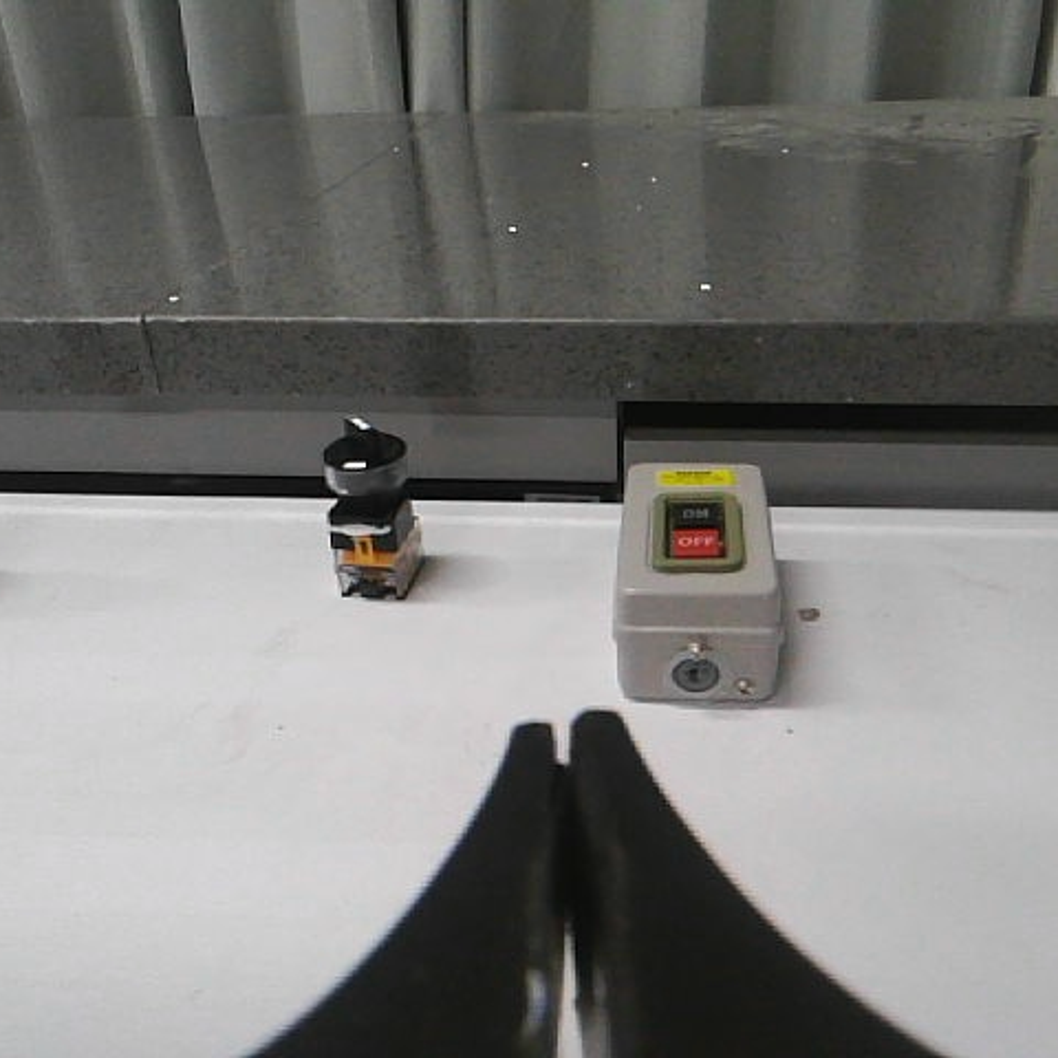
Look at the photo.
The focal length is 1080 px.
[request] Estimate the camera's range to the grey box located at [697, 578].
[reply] Roughly 38.1 cm from the viewpoint.
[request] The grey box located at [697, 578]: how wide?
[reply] I'd estimate 5.7 cm.
